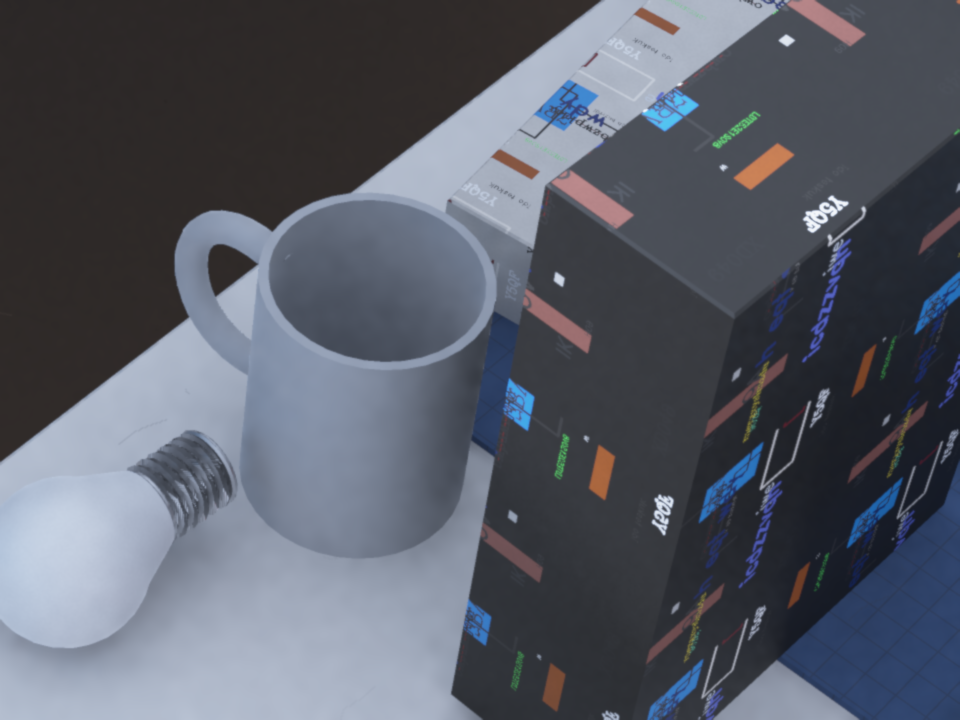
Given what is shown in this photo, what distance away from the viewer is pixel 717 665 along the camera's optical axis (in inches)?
38.36

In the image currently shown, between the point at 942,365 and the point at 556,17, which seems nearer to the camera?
the point at 942,365

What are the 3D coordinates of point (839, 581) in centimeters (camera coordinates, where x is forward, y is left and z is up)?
(102.4, -10.8, -6.6)

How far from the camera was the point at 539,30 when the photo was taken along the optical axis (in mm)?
1816

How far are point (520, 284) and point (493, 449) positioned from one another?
0.186ft

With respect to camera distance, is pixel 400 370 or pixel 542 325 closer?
pixel 542 325

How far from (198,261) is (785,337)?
0.796 ft

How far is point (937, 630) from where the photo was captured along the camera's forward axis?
103.6 centimetres

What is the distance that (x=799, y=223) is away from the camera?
839mm

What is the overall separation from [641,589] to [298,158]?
0.797 meters

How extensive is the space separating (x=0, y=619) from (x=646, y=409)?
240 mm

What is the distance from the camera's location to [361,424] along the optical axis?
0.985 m

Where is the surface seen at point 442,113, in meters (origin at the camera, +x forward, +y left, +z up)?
(1.777, 0.019, 0.128)

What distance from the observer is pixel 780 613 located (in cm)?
99.4

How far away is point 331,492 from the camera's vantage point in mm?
1009

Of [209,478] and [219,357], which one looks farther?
[219,357]

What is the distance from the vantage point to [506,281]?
1.087 m
